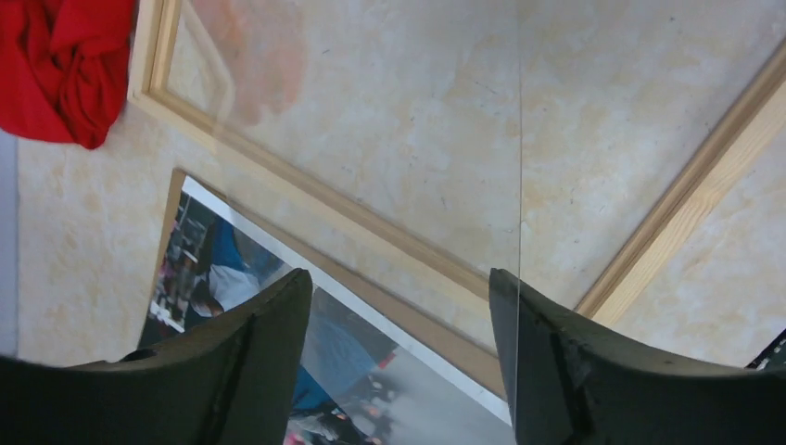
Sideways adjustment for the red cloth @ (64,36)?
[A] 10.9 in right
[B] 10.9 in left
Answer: B
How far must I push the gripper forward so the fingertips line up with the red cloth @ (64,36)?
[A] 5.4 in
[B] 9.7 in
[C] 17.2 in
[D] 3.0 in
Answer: B
